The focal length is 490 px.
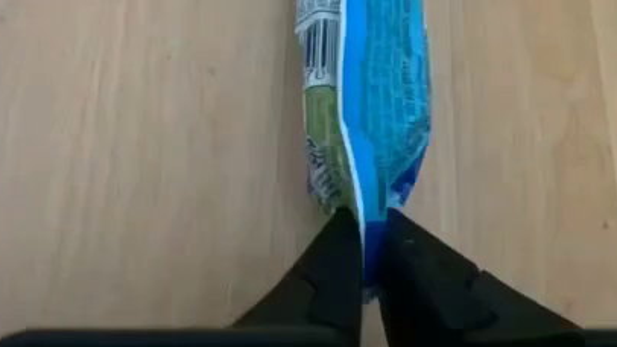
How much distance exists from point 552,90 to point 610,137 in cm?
2.0

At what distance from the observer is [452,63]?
0.130 m

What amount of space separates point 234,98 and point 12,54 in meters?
0.052

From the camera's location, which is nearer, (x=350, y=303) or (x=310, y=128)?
(x=350, y=303)

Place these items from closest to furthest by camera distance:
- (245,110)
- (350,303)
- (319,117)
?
(350,303) → (319,117) → (245,110)

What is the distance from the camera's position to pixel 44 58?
113mm

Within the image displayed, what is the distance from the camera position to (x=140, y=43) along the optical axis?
0.118 m

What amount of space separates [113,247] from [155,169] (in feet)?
0.061

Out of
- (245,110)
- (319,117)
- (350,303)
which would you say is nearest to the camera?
(350,303)

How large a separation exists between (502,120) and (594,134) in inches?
1.09

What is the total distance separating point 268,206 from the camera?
0.114m

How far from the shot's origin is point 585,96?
0.134m

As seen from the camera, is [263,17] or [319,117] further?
[263,17]

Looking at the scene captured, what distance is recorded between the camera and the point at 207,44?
120mm

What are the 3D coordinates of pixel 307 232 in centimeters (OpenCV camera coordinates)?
(0.0, 1.3, 11.4)

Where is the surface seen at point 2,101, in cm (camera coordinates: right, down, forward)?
(-6.8, -1.6, 11.0)

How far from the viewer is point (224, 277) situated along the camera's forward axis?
0.108m

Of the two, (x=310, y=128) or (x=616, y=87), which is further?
(x=616, y=87)

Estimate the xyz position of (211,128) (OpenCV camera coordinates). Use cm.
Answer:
(-2.3, -1.1, 11.6)

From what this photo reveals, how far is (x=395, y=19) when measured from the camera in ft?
0.323

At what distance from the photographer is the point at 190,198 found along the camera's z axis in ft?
0.365

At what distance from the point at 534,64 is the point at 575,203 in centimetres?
3.9
